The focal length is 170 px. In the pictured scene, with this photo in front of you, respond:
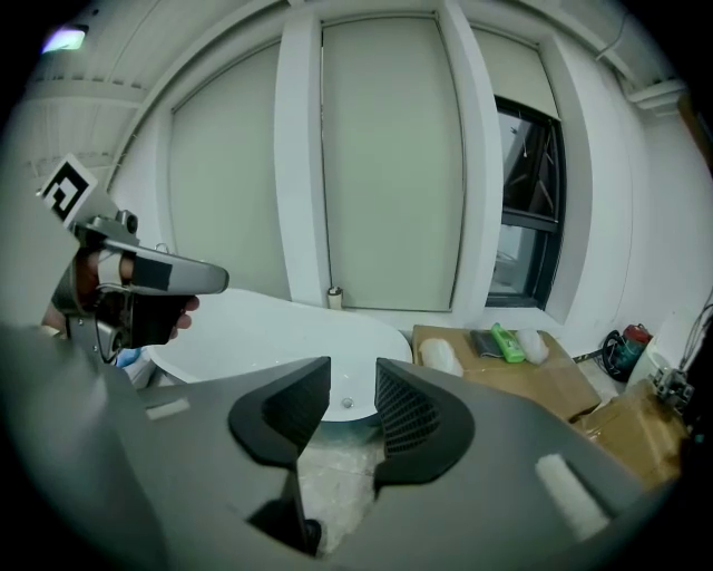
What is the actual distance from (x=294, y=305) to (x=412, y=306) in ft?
2.423

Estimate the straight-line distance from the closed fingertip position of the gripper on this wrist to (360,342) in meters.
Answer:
0.822

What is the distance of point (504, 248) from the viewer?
3.367ft

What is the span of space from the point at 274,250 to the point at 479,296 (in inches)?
49.09

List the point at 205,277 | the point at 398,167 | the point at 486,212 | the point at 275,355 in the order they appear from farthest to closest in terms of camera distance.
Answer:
the point at 275,355
the point at 398,167
the point at 486,212
the point at 205,277

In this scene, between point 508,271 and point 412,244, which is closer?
point 412,244

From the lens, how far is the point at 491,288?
3.800 ft

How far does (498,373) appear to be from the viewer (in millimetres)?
448

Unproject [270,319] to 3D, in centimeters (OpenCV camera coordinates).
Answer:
(-54.6, 25.2, 97.8)

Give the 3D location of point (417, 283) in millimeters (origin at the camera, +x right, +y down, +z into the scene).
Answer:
(368, 26, 988)

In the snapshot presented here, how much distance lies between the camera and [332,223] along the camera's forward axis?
3.133 feet

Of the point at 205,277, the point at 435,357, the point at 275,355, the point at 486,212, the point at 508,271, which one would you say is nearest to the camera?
the point at 205,277

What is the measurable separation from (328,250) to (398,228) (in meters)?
0.437

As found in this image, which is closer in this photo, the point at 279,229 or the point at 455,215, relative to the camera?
the point at 455,215

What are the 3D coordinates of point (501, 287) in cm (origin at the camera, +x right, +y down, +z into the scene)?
(121.1, 6.4, 114.6)

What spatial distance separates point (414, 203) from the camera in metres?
0.834

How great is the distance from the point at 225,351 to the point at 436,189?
164.9cm

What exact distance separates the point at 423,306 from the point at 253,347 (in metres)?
1.145

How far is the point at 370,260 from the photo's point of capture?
0.991 meters

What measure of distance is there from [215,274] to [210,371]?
52.23 inches

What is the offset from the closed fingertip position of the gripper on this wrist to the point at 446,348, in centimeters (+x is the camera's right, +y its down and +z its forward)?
(31.2, 18.2, 40.4)

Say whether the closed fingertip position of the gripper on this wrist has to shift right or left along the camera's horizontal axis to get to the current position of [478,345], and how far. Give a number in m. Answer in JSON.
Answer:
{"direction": "right", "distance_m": 0.489}

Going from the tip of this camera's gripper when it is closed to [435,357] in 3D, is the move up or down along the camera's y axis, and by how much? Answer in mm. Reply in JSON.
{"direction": "down", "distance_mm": 203}

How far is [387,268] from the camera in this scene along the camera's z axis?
0.988 meters

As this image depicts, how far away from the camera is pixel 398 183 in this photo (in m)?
0.813

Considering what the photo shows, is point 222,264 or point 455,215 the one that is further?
point 222,264

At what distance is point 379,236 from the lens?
3.065ft
